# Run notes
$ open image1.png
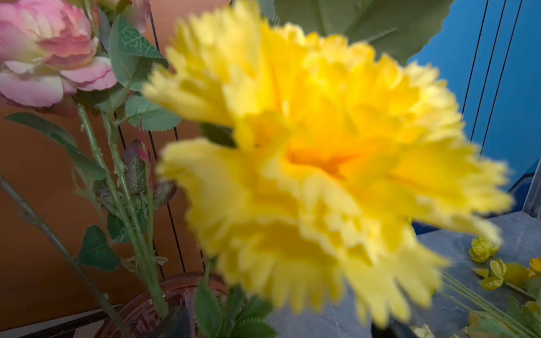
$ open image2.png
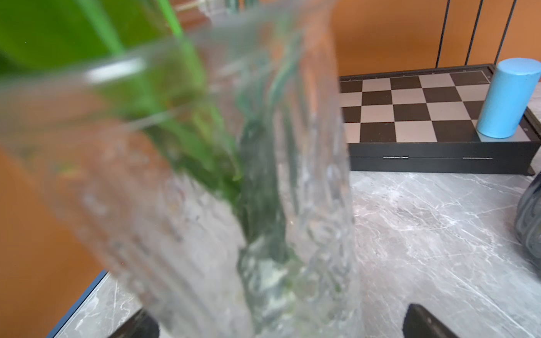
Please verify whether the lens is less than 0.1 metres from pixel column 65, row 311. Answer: No.
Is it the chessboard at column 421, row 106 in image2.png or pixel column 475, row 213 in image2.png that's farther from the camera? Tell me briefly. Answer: The more distant is the chessboard at column 421, row 106 in image2.png.
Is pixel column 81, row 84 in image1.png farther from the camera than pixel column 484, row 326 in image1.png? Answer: No.
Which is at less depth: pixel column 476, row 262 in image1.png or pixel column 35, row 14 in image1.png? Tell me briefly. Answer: That's pixel column 35, row 14 in image1.png.
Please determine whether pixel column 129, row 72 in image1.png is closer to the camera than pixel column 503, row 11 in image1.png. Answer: Yes.
